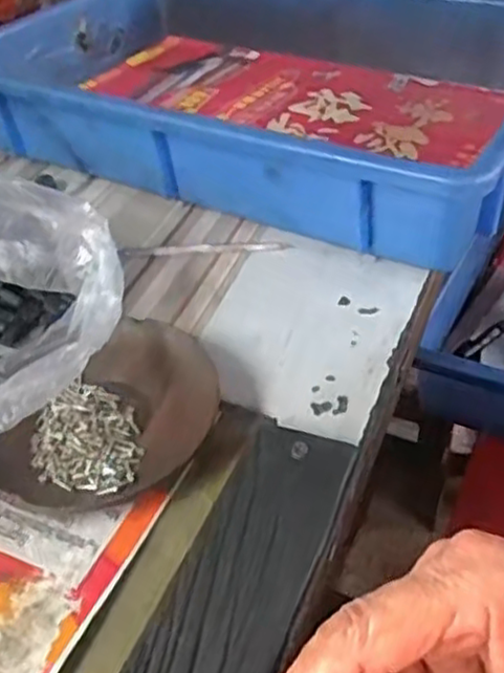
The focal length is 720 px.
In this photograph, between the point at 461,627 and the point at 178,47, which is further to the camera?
the point at 178,47

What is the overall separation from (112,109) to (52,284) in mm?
131

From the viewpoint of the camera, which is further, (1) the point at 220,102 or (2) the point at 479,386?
(1) the point at 220,102

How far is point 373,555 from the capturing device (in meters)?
1.04

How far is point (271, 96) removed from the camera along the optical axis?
2.066 feet

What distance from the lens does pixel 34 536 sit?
12.49 inches

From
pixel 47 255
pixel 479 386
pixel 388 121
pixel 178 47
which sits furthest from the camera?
pixel 178 47

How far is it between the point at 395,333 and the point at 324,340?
39 mm

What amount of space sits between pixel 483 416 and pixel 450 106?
0.26 metres

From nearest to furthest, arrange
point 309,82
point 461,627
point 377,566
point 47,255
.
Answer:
point 461,627, point 47,255, point 309,82, point 377,566

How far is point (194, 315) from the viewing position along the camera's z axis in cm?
42.3

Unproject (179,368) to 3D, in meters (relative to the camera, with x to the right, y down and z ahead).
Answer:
(-0.036, 0.016, 0.367)

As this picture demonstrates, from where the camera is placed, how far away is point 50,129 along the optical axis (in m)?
0.53

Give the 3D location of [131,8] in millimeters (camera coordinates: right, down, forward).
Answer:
(-116, -315, 678)

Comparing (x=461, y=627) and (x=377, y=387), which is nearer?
(x=461, y=627)

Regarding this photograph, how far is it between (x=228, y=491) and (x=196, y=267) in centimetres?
18.0

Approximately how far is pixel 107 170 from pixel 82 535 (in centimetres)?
30.3

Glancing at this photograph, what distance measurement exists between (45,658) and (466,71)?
0.56 m

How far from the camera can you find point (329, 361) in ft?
1.26

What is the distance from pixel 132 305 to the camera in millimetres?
435

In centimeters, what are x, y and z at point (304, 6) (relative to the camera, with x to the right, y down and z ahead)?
(4.8, -30.3, 64.2)

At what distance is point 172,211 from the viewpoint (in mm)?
508

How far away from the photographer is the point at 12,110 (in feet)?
1.75
